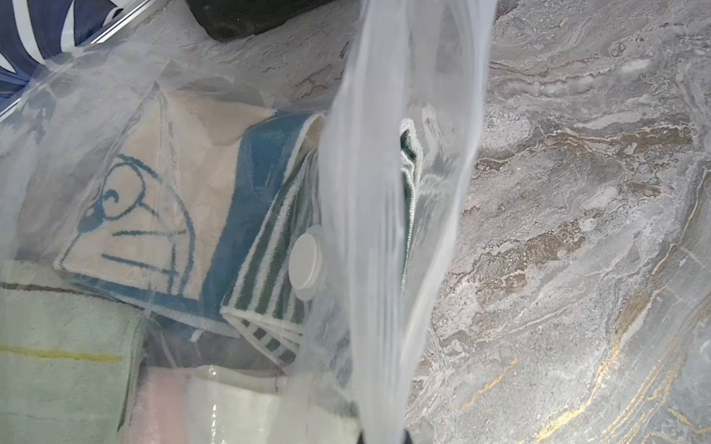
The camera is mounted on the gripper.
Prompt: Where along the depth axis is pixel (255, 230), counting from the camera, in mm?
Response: Depth: 367mm.

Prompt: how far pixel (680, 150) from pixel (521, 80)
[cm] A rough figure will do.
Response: It comes to 17cm.

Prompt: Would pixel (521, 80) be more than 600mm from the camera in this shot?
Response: no

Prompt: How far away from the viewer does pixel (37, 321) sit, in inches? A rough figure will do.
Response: It's about 15in away.

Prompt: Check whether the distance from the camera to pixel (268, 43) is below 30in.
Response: yes

